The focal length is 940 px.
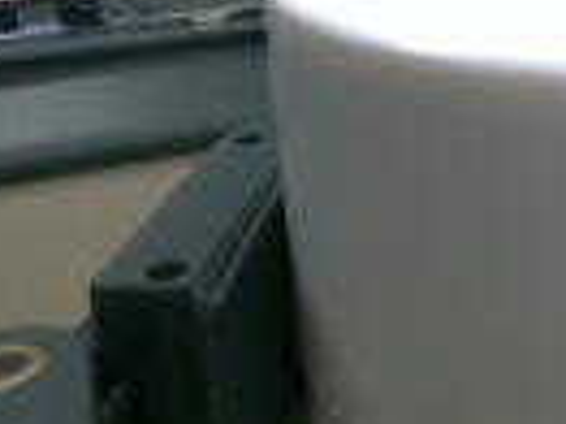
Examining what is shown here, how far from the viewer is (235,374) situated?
3.09 inches

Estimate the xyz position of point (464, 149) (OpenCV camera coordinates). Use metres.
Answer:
(0.011, -0.004, 0.056)

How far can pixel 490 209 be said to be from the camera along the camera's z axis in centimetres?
5.6

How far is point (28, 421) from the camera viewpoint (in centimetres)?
6.9

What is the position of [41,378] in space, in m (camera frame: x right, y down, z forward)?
(-0.016, 0.011, 0.073)

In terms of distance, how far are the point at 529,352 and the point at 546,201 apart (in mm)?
11

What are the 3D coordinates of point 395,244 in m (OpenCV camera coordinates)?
(0.007, 0.002, 0.063)

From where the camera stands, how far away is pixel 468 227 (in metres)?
0.058

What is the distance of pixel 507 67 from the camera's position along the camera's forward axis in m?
0.052

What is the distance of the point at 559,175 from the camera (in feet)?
0.173

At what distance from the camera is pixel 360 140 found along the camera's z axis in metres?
0.062

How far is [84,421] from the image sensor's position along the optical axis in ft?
0.223

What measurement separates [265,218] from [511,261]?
3.1 cm

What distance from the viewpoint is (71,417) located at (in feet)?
0.225
